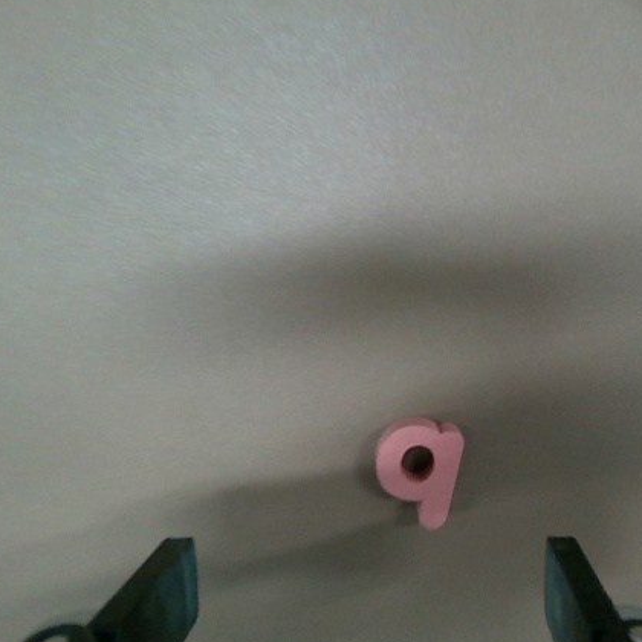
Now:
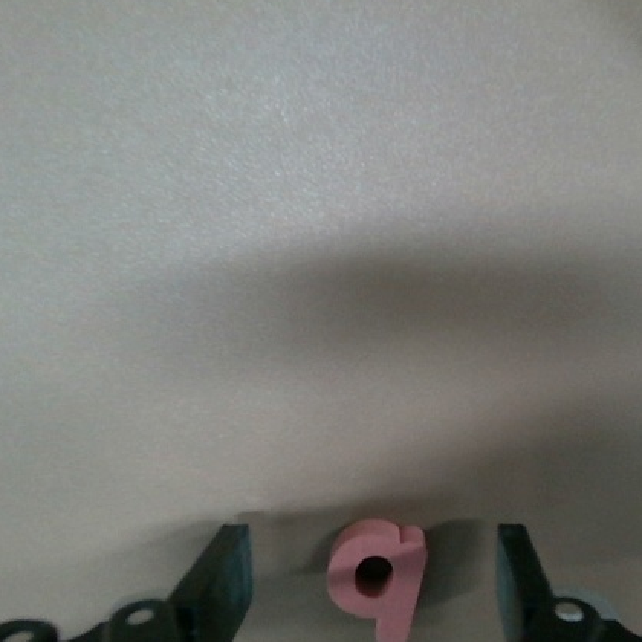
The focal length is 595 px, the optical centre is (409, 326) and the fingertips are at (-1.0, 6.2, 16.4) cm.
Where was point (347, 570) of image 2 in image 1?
[394, 458]
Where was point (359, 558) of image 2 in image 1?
[405, 447]
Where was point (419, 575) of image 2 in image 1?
[456, 462]
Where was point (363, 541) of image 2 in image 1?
[407, 432]
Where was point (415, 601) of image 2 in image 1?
[453, 485]
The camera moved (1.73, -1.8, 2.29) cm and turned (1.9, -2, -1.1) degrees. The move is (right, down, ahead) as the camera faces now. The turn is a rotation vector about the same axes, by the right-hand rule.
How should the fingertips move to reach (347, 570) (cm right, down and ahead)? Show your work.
In image 1: (394, 458)
Lens distortion: small
Without the rotation = (394, 458) rotated by (-1.9, 2, 1.1) degrees = (412, 479)
Parallax in y = 479 - 570 = -91 px
Pixels from centre = 479 - 326 = 153 px
Depth = (focal length * move down - pixels from centre * move ahead) / parallax = (595 * (-1.8) - 153 * 2.29) / (-91) = (-1071 - 350.37) / (-91) = -1421.37 / (-91) = 15.6 cm
Right of the camera = (x - centre x) * depth / focal length = (347 - 409) * 15.6 / 595 = -1.6 cm
Down from the camera = (y - centre y) * depth / focal length = (570 - 326) * 15.6 / 595 = 6.4 cm
Offset = (right, down, depth) - fingertips = (-1.6, 6.4, 15.6) - (-1.0, 6.2, 16.4) = (-0.6, 0.2, -0.8) cm
Between the fingers? yes
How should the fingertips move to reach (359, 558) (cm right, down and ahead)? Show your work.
In image 1: (405, 447)
Lens distortion: small
Without the rotation = (405, 447) rotated by (-1.9, 2, 1.1) degrees = (423, 468)
Parallax in y = 468 - 558 = -90 px
Pixels from centre = 468 - 326 = 142 px
Depth = (focal length * move down - pixels from centre * move ahead) / parallax = (595 * (-1.8) - 142 * 2.29) / (-90) = (-1071 - 325.18) / (-90) = -1396.18 / (-90) = 15.5 cm
Right of the camera = (x - centre x) * depth / focal length = (359 - 409) * 15.5 / 595 = -1.3 cm
Down from the camera = (y - centre y) * depth / focal length = (558 - 326) * 15.5 / 595 = 6.0 cm
Offset = (right, down, depth) - fingertips = (-1.3, 6.0, 15.5) - (-1.0, 6.2, 16.4) = (-0.3, -0.2, -0.9) cm
Between the fingers? yes
